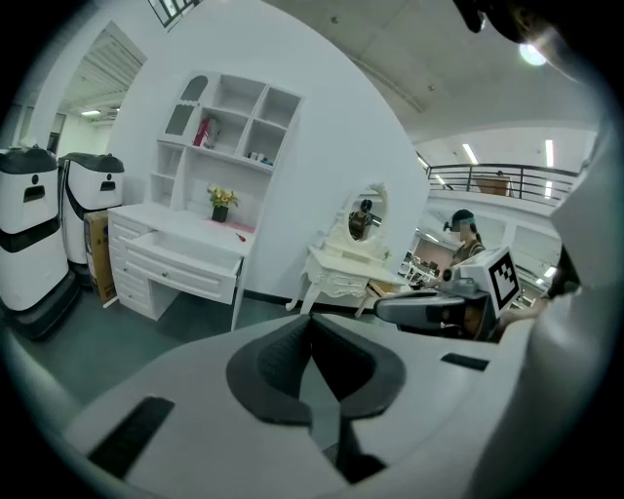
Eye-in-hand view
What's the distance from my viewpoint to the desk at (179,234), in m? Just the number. 0.635
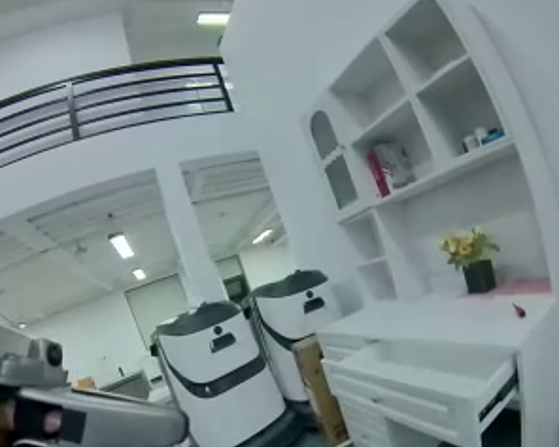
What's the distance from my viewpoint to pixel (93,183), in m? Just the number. 2.279
